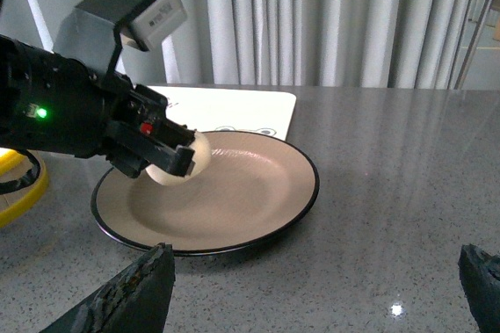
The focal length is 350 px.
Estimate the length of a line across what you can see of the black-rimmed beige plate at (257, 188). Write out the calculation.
Real size: about 20.6 cm
Edges: (110, 235), (307, 158)
Size in the image = sqrt((307 - 110)^2 + (235 - 158)^2) = 212 px
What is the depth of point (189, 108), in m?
0.650
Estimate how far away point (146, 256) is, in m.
0.088
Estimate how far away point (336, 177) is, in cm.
44.7
